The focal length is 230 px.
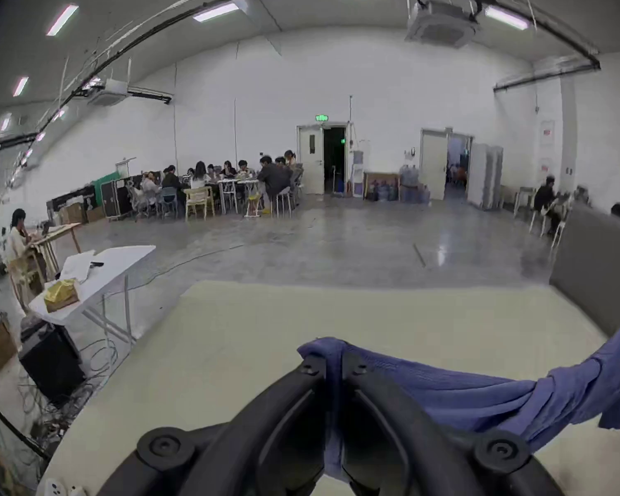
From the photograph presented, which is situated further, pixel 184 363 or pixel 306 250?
pixel 306 250

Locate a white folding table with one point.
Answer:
(100, 275)

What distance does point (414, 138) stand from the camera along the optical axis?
583.1 cm

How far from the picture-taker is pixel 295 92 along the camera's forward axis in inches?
233.31

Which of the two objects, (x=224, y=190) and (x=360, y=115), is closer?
(x=224, y=190)

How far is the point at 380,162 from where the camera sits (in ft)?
20.585

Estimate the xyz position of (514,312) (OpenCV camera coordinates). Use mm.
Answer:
(861, 275, 710)

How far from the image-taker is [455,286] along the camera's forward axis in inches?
73.68

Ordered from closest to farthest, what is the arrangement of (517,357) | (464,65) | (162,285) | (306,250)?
(517,357) < (162,285) < (306,250) < (464,65)

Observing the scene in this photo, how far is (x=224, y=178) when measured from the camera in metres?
5.207

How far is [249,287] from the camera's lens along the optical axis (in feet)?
3.616

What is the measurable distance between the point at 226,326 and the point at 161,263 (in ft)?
8.178

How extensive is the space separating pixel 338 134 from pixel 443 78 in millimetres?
3674

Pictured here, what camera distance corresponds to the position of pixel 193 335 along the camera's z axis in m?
0.779

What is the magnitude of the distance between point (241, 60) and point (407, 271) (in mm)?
7766

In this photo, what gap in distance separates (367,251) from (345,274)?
2.314 ft

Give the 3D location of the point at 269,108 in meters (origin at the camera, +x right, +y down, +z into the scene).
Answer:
(-1.292, -4.151, 6.210)

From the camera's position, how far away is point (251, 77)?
5.888 m
